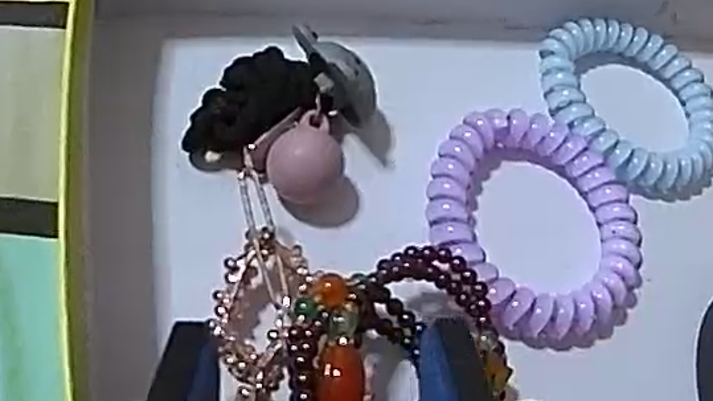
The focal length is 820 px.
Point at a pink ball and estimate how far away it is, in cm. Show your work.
Pixel: (308, 152)
Edge pixels: (271, 185), (337, 141)
Apparent size = sqrt((337 - 271)^2 + (185 - 141)^2) = 79 px
True size ≈ 1.6 cm
Distance from the camera = focal length * true size / apparent size = 820 * 1.6 / 79 = 16.6 cm
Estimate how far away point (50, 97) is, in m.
0.168
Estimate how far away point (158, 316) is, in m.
0.147
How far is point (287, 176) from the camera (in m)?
0.159
